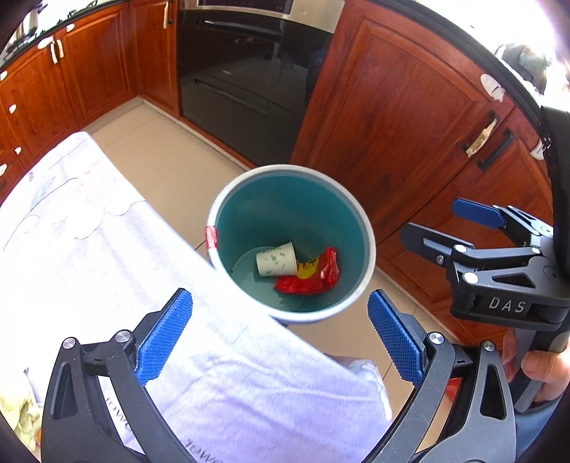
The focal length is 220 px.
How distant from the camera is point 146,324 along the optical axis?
7.3 cm

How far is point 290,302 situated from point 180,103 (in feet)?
3.009

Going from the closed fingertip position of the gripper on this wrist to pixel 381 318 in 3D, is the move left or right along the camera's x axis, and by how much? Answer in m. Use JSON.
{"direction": "right", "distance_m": 0.050}

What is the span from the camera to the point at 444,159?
0.340 metres

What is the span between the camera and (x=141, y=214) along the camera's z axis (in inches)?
7.78

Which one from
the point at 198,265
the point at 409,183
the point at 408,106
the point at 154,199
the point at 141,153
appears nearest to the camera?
the point at 198,265

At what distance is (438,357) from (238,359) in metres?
0.149

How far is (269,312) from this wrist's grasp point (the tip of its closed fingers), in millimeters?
108

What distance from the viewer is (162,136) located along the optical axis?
897 millimetres

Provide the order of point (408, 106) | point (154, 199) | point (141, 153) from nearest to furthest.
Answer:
point (408, 106) < point (154, 199) < point (141, 153)

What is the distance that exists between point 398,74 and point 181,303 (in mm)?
471

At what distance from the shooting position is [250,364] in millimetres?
155

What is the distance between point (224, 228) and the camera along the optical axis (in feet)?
1.069

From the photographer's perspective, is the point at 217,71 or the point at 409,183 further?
the point at 217,71

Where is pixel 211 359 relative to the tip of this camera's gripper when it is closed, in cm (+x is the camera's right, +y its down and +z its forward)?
(-5.5, 6.9, 2.0)

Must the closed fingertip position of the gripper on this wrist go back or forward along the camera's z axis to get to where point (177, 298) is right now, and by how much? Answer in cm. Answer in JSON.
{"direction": "back", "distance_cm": 3.5}

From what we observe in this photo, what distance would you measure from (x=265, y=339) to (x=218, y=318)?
4.3 cm

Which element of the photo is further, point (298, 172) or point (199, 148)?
point (199, 148)

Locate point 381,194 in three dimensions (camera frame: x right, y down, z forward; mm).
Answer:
(261, -95, 512)

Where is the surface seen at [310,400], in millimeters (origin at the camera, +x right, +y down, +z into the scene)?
(27, 146, 146)

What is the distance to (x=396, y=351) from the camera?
0.073 metres

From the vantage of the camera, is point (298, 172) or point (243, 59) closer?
point (298, 172)

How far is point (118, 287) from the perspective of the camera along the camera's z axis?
158 mm

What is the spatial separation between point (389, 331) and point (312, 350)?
107mm

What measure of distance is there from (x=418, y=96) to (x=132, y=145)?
1.140 metres

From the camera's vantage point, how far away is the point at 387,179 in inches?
18.57

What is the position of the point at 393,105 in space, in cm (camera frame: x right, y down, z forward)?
(23.0, -25.2, 34.3)
